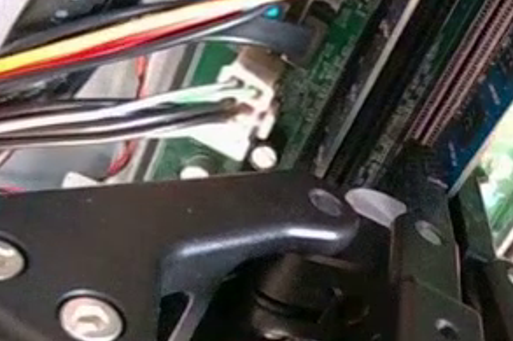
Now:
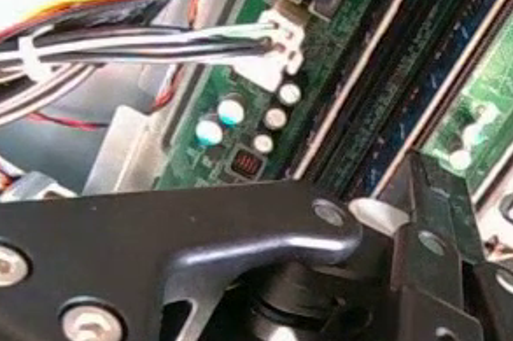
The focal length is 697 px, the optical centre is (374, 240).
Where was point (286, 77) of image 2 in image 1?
[256, 142]
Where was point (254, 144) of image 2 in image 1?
hidden
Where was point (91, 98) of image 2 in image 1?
[39, 163]
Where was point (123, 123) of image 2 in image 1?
hidden
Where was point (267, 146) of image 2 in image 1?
hidden
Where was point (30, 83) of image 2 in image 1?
out of view
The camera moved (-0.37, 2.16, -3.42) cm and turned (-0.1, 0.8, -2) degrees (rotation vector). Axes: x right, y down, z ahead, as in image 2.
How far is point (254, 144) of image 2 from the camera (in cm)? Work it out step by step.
Match in image 1: hidden, so can't triangulate
Depth ≈ 21.3 cm
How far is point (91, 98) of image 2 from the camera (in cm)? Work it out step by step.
Match in image 1: (39, 163)
Lens distortion: small
With the camera's turn undone = (39, 163) rotated by (0.1, -0.8, 2) degrees = (30, 149)
Disparity in x = 30 − 91 = -61 px
Pixels from centre = 30 − 374 = -344 px
Depth = (focal length × move right − pixels from centre × move ahead) / disparity = (697 × (-0.37) − (-344) × (-3.42)) / (-61) = (-257.89 − 1176.48) / (-61) = -1434.37 / (-61) = 23.5 cm
